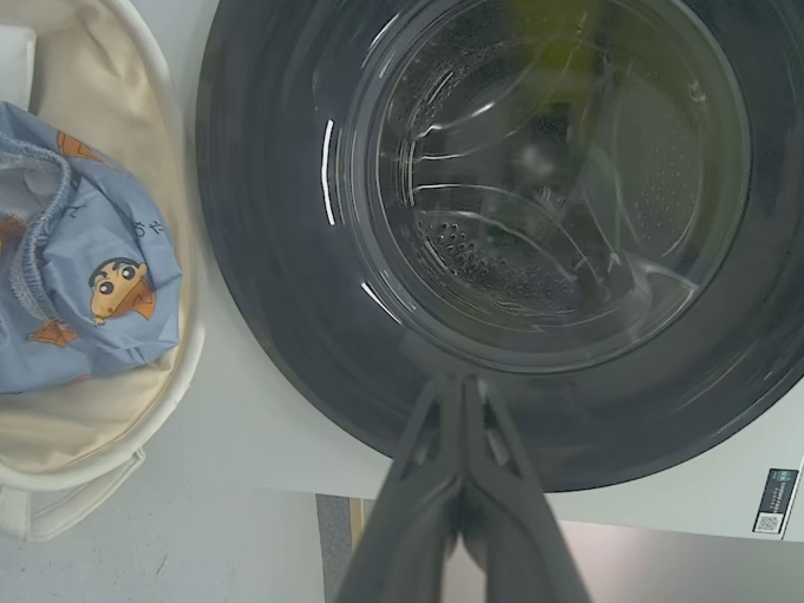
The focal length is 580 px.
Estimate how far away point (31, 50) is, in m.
0.39
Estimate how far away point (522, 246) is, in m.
0.48
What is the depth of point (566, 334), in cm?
47.5
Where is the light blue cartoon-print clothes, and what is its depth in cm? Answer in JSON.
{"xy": [31, 248], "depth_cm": 32.0}
